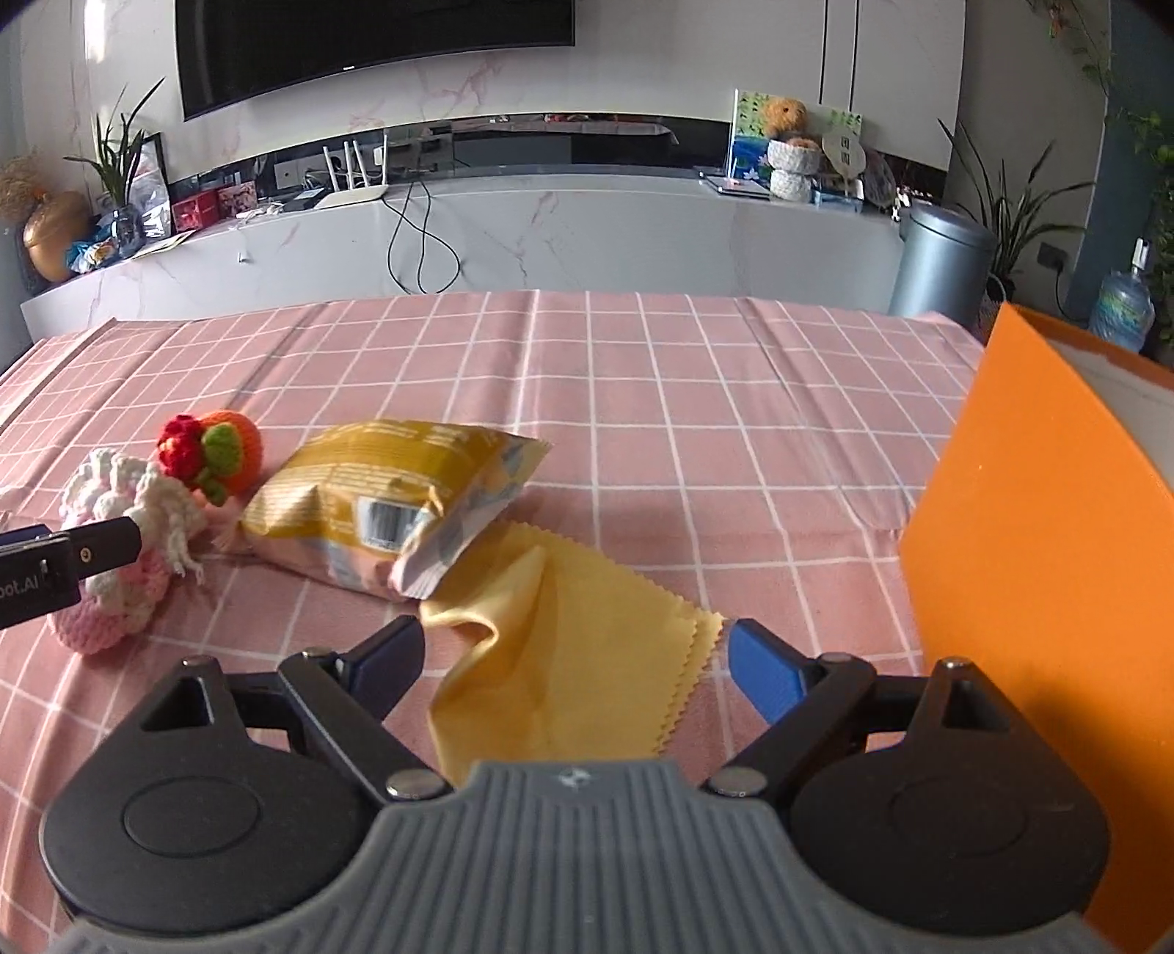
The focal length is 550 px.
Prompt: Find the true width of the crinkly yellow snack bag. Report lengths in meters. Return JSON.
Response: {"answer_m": 0.062}

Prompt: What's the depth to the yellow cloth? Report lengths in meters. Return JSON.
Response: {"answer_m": 0.171}

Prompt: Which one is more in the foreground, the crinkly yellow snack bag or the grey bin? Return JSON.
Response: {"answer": "crinkly yellow snack bag"}

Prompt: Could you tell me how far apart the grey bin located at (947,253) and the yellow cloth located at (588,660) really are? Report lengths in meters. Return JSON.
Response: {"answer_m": 1.352}

